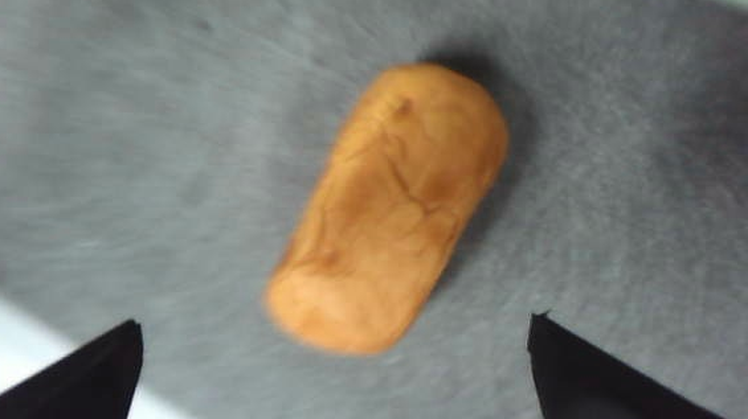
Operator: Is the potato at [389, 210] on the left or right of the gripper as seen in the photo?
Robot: right
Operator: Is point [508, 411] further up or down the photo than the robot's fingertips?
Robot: down
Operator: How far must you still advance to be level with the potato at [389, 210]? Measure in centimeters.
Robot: 4.5 cm
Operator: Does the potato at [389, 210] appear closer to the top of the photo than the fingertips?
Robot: yes
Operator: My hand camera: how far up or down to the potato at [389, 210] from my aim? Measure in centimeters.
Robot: up 1.0 cm
